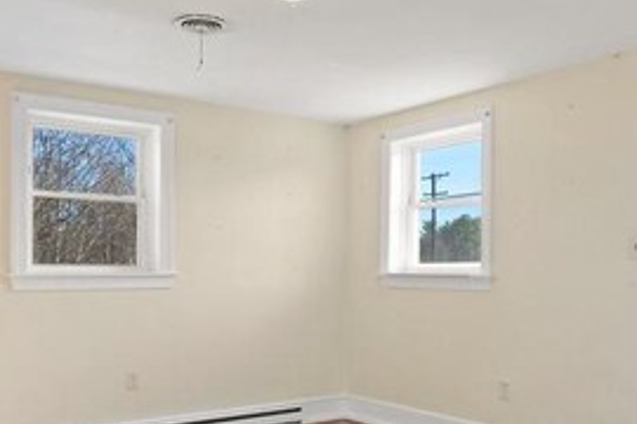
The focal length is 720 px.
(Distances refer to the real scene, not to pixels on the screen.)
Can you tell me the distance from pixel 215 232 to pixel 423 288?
1516 millimetres

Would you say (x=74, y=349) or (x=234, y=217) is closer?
(x=74, y=349)

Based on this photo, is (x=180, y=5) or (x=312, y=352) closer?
(x=180, y=5)

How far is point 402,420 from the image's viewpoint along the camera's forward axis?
5.12 m

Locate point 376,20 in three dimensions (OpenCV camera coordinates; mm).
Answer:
(266, -881, 3484)

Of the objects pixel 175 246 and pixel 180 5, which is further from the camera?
pixel 175 246

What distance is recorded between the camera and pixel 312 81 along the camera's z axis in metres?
4.57

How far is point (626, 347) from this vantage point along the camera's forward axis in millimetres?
3829

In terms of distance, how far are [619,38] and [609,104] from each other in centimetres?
39

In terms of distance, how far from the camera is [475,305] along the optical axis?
4.71m

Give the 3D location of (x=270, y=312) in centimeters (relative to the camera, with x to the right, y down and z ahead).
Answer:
(-36, 76, 531)

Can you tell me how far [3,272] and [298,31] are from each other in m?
2.21

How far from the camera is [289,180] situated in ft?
18.1

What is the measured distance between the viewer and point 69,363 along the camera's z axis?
4.37 meters

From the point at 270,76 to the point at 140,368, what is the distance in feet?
6.73

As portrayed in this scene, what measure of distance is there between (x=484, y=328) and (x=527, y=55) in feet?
5.57

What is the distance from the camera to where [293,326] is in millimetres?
5432

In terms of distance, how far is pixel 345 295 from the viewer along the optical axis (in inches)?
226

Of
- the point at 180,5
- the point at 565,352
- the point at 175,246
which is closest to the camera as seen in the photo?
the point at 180,5

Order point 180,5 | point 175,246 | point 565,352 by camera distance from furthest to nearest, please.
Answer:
point 175,246
point 565,352
point 180,5

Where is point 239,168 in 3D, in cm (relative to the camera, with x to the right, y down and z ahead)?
(-57, -30, 524)

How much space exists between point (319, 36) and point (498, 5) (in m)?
0.89

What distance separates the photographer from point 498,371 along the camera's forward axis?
450cm
